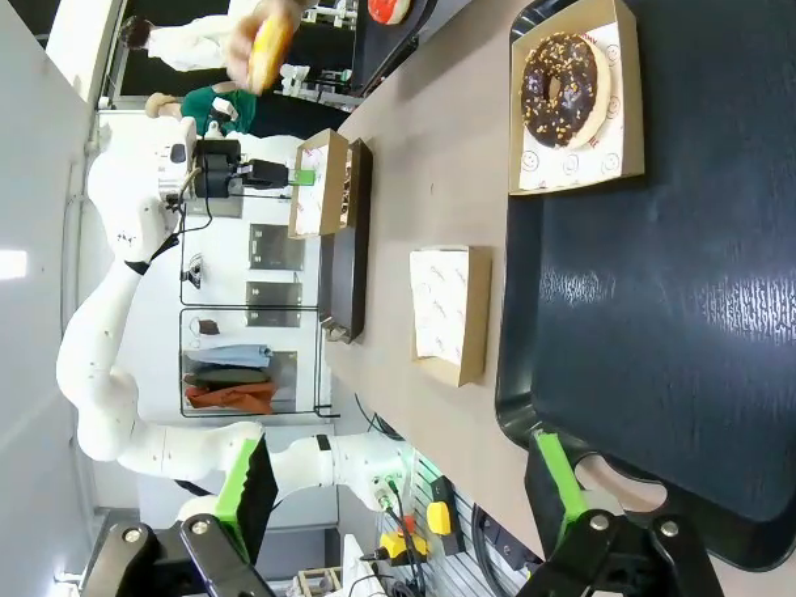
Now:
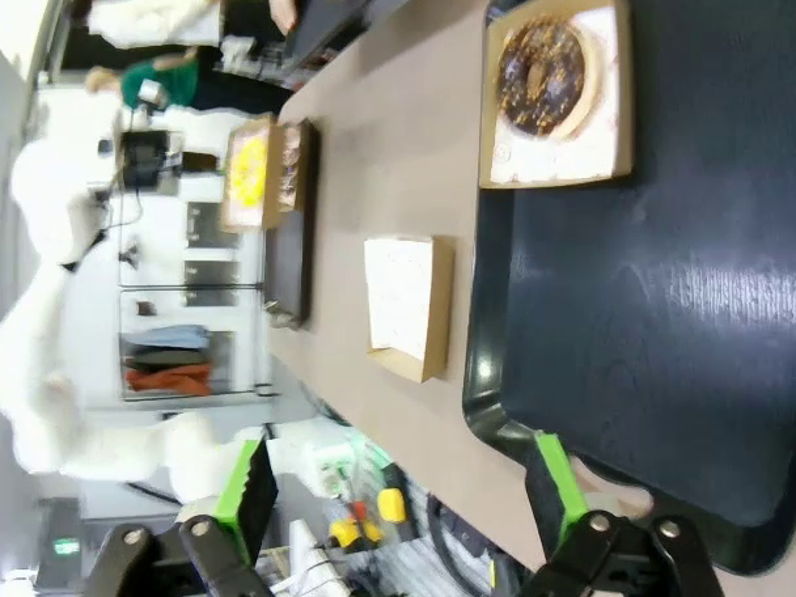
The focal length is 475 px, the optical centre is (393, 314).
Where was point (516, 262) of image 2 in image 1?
[545, 266]
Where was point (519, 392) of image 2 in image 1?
[549, 393]
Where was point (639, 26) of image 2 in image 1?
[647, 34]
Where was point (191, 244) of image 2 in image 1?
[254, 265]
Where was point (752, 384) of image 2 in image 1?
[762, 375]
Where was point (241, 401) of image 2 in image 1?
[303, 421]
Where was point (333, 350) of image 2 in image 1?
[382, 361]
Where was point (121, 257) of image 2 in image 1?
[183, 276]
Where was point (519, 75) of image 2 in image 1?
[540, 86]
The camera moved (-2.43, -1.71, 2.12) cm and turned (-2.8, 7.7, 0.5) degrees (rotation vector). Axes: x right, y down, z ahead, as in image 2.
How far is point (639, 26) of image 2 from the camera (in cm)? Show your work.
Same point in image 1: (647, 34)
Lens distortion: too large to triangulate
Depth by eye ≈ 24.6 cm
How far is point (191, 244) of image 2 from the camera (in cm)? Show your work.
Same point in image 1: (254, 265)
Lens distortion: too large to triangulate
Depth by eye ≈ 389.0 cm
